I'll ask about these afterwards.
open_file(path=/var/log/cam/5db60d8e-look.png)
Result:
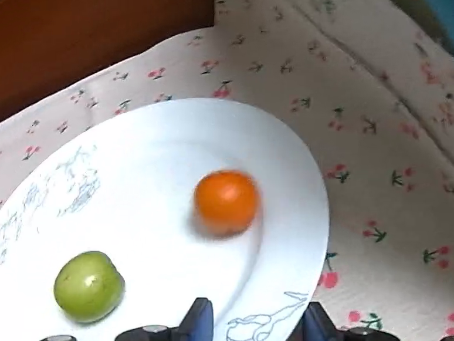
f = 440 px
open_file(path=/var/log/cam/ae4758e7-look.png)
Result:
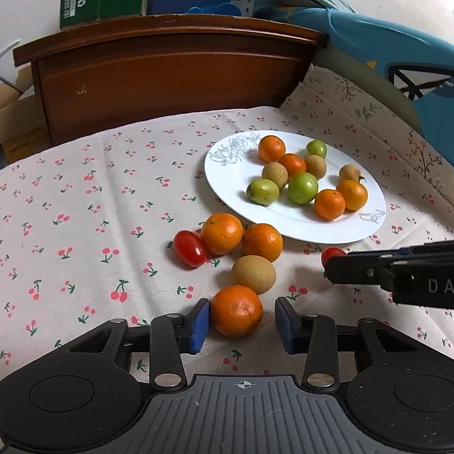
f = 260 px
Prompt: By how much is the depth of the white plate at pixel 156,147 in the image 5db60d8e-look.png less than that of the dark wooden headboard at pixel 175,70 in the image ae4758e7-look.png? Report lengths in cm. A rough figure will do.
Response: 9 centimeters.

